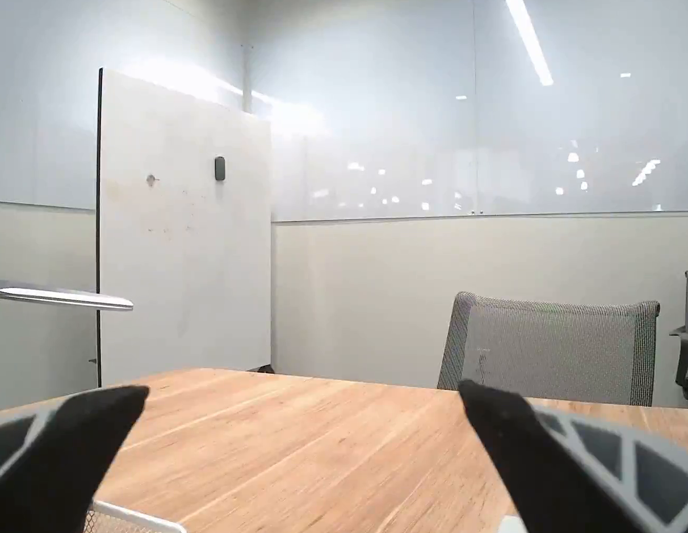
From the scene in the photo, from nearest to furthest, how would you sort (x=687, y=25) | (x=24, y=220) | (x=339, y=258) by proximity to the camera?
(x=24, y=220) → (x=687, y=25) → (x=339, y=258)

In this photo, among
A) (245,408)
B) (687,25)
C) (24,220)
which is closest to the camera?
(245,408)

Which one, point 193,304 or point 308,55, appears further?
point 308,55

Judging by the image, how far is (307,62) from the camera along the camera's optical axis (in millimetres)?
3134

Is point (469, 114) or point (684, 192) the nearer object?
point (684, 192)

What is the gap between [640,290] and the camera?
234.2 centimetres

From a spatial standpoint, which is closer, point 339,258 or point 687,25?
point 687,25

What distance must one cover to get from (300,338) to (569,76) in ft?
6.796

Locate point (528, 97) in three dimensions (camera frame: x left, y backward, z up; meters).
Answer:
(-0.943, -2.562, 0.855)

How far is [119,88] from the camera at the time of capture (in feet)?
6.814

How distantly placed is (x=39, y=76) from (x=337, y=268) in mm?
1851

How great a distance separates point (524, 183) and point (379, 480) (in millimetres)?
2280

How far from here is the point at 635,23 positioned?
232.7 centimetres

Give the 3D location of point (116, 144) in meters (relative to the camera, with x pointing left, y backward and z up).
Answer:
(0.974, -2.090, 0.532)

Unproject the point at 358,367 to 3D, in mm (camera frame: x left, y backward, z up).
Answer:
(-92, -2990, -586)

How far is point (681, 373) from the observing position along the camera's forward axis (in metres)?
2.042

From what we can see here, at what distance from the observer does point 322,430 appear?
0.747 meters

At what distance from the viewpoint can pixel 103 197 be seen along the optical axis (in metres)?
2.046

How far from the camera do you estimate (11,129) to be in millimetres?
1913

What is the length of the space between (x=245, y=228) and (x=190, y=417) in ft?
7.127

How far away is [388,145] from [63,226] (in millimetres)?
1763

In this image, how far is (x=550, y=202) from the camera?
2523 millimetres

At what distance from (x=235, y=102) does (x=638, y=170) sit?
92.63 inches
